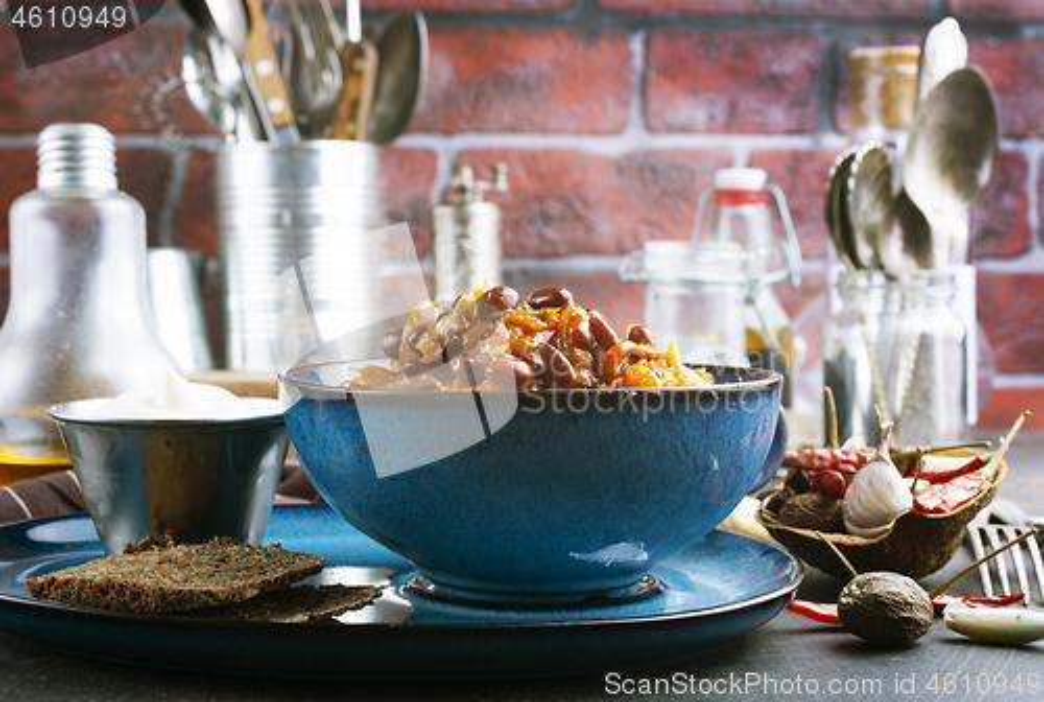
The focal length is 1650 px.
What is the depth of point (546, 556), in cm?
45.8
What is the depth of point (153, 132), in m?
0.986
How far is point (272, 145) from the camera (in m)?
0.847
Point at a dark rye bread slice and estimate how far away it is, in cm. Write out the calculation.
Location: (176, 575)
Opposite edges: (30, 588), (322, 563)
Apparent span = √((322 − 30)² + (588 − 563)²) = 293 px
True span ≈ 8.0 cm
Depth = focal length × true span / apparent span = 1650 × 8.0 / 293 = 45.1 cm
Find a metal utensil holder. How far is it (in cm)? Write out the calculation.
Location: (295, 232)
Opposite edges: (251, 370), (324, 141)
Apparent span = √((324 − 251)² + (370 − 141)²) = 240 px
True span ≈ 12.6 cm
Depth = focal length × true span / apparent span = 1650 × 12.6 / 240 = 86.6 cm
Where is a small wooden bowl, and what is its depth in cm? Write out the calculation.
Location: (886, 550)
Opposite edges: (773, 537), (965, 531)
Apparent span = √((965 − 773)² + (537 − 531)²) = 192 px
True span ≈ 6.0 cm
Depth = focal length × true span / apparent span = 1650 × 6.0 / 192 = 51.6 cm
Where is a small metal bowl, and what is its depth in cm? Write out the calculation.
Location: (174, 473)
Opposite edges: (74, 466), (278, 479)
Apparent span = √((278 − 74)² + (479 − 466)²) = 204 px
True span ≈ 6.4 cm
Depth = focal length × true span / apparent span = 1650 × 6.4 / 204 = 51.8 cm
